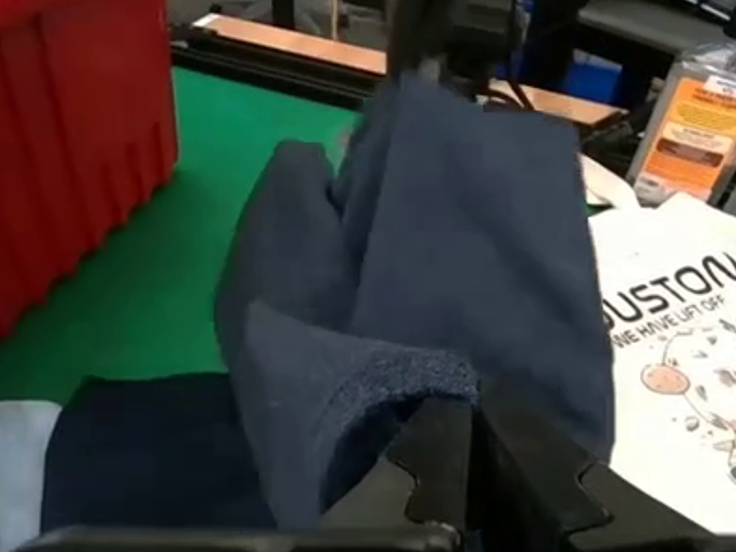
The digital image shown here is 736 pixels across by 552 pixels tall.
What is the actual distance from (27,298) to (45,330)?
2.5 cm

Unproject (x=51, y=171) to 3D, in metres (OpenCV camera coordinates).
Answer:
(-0.200, -0.066, 0.396)

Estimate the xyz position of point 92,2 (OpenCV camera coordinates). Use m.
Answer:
(-0.167, -0.166, 0.384)

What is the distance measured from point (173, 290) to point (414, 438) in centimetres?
39.6

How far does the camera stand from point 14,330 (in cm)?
40.9

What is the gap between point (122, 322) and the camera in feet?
1.377

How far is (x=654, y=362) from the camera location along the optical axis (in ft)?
1.370

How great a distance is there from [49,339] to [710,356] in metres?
0.459

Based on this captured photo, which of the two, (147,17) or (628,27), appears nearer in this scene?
(147,17)

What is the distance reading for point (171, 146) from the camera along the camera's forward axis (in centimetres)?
53.6

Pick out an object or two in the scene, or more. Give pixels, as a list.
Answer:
- navy garment (390, 397)
- navy cloth (431, 244)

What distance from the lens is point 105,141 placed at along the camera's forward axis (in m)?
0.441

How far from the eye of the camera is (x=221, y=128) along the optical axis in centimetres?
62.5

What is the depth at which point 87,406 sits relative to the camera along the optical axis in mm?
304

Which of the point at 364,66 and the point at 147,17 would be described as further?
the point at 364,66

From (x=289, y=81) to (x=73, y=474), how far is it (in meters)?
0.527

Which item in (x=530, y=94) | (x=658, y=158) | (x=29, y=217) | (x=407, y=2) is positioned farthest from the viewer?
(x=530, y=94)

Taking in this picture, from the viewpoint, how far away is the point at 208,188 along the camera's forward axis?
1.795ft
